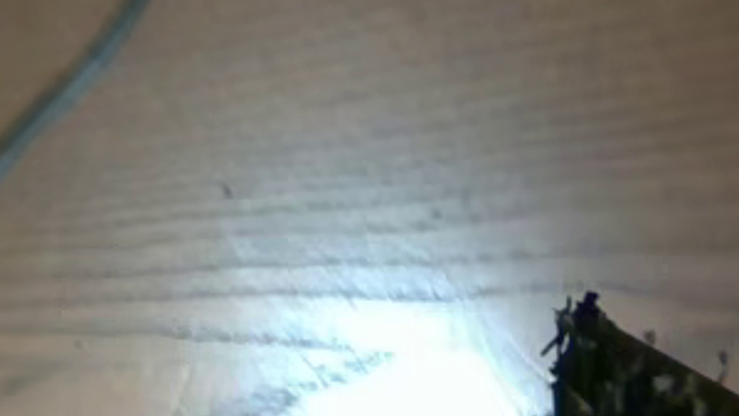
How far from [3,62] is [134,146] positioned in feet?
0.15

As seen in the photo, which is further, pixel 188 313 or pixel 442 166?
pixel 188 313

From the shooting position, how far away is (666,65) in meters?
0.20

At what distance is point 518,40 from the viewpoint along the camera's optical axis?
0.20 m

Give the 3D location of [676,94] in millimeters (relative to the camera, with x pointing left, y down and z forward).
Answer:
(-70, -27, 202)

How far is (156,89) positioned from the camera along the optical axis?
8.42 inches

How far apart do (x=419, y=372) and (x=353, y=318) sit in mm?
23

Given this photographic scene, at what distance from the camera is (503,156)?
0.690 ft

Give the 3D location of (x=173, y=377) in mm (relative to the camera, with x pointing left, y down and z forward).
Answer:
(59, 52, 241)

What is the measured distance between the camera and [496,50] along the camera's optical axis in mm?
202

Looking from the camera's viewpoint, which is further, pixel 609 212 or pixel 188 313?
pixel 188 313

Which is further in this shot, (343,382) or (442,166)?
(343,382)

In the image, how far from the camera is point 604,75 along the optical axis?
0.662 ft

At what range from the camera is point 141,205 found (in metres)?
0.23

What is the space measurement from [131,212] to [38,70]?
5.0 cm

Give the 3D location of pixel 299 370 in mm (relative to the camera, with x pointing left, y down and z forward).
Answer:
(21, 46, 236)

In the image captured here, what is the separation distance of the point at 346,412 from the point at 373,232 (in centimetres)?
5.5

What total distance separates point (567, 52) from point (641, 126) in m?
0.02

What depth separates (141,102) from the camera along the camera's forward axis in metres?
0.22

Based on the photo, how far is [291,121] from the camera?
21.3cm
